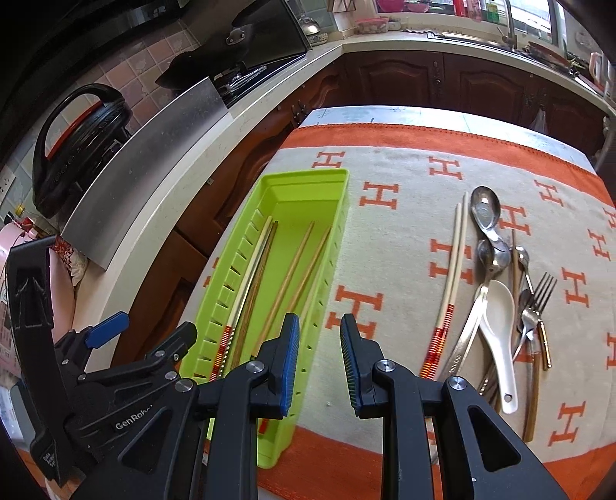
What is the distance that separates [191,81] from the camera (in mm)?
434

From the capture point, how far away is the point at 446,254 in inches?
8.63

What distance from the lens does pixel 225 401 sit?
0.060 metres

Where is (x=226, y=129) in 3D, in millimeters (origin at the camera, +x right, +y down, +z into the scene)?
(-146, -216, 311)

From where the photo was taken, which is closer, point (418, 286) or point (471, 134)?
point (418, 286)

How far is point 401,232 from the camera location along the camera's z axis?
9.72 inches

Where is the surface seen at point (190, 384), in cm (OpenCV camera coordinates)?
(-4.4, 4.2, 6.5)

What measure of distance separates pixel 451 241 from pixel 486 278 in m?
0.058

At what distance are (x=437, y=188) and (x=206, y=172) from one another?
1.059 feet

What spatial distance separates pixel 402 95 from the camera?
669mm

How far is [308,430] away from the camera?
0.174 metres

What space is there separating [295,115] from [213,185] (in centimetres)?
29.2

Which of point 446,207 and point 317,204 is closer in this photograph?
point 446,207

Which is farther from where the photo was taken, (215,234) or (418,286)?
(215,234)

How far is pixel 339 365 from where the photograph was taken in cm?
19.8

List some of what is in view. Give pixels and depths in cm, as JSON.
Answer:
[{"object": "bench", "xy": [389, 114], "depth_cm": 38.7}, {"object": "big cloth", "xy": [404, 239], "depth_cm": 24.2}]

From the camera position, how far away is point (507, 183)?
23.6 cm

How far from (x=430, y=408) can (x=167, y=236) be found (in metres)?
0.354
